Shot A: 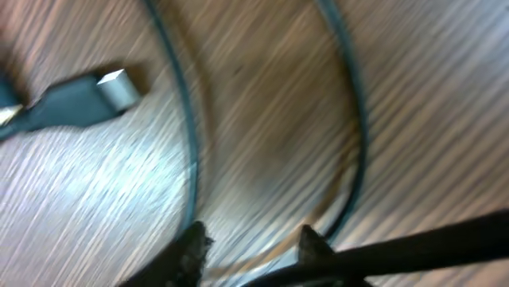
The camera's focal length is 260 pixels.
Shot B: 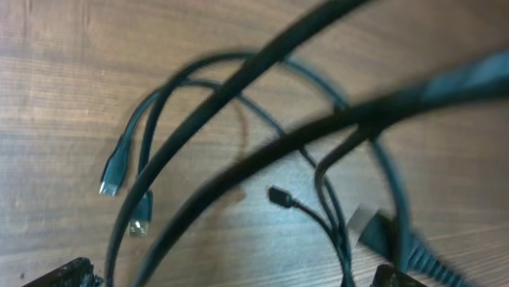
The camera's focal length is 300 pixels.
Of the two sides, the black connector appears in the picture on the left.
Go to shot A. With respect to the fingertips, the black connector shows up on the left side of the frame.
